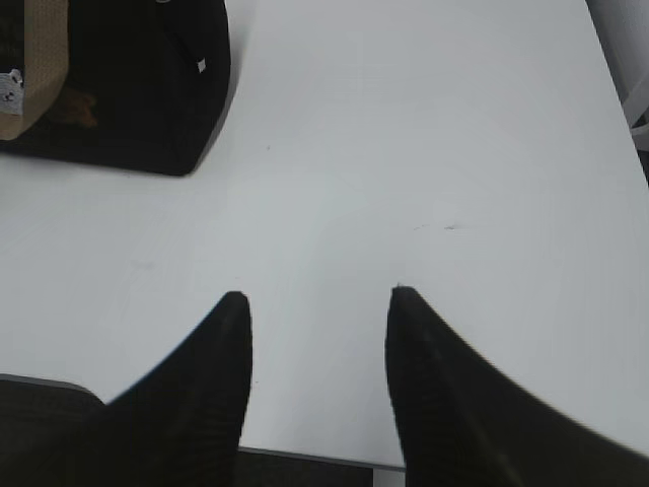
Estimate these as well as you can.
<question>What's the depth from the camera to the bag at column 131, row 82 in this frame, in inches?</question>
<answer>The depth is 13.7in.</answer>
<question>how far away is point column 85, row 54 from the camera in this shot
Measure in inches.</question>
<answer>13.2in.</answer>
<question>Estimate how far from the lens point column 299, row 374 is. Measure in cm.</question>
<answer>Roughly 33.1cm from the viewpoint.</answer>
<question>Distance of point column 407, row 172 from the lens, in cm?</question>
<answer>The depth is 43.1cm.</answer>
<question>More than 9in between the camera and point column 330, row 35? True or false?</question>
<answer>true</answer>
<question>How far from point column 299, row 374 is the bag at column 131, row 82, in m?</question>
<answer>Roughly 0.231m in a straight line.</answer>
